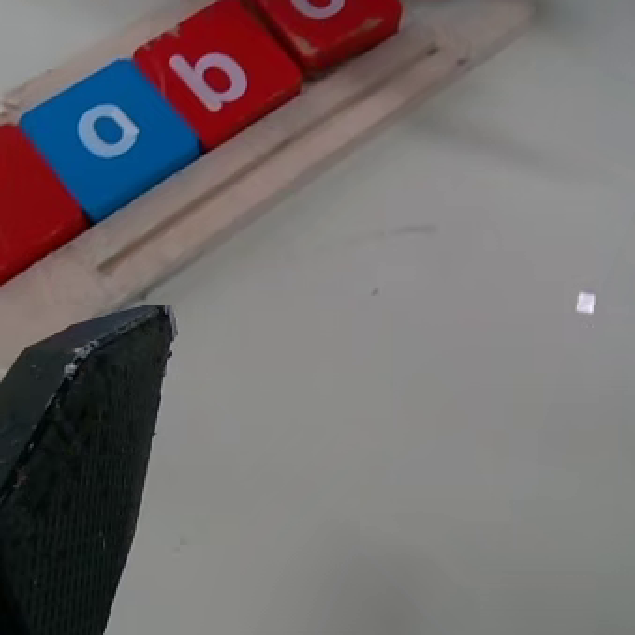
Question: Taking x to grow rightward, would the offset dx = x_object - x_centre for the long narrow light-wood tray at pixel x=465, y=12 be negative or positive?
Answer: Positive

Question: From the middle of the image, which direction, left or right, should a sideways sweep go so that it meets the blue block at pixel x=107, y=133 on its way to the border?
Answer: Left

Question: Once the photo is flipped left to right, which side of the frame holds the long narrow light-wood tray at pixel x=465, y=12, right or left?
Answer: Left

